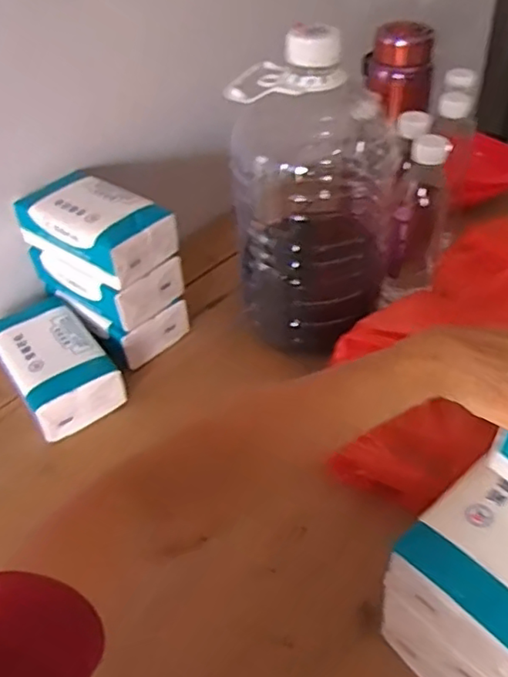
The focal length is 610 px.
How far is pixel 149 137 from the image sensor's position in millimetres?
1044

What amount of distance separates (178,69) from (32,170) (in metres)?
0.36

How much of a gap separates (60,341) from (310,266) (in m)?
0.28

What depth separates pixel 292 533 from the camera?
55.1 centimetres

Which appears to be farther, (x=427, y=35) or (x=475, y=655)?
(x=427, y=35)

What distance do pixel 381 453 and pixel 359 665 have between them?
0.17 m

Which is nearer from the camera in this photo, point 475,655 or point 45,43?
point 475,655

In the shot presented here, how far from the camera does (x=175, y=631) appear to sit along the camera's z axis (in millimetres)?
493

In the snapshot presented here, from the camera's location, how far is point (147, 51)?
0.97 m

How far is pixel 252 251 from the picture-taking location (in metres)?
0.67

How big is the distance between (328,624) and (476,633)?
0.639ft

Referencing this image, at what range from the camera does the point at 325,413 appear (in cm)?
33.6

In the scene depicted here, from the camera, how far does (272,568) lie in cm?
53.2

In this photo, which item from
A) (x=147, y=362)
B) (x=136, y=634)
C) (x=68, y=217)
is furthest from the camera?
(x=147, y=362)

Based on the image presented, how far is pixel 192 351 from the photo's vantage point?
0.75 m

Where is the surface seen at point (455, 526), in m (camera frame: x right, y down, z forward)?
(0.120, 0.110, 0.361)

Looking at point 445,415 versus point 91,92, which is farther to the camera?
point 91,92

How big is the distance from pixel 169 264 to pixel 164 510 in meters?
0.40

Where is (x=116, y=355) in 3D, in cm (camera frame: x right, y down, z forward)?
(-15.5, 1.7, 70.0)

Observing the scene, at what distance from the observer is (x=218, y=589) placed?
0.52m

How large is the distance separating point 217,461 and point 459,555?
15.0 centimetres

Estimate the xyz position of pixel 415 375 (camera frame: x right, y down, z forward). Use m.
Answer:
(0.089, 0.020, 0.336)

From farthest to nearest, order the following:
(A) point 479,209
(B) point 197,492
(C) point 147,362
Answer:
(A) point 479,209, (C) point 147,362, (B) point 197,492
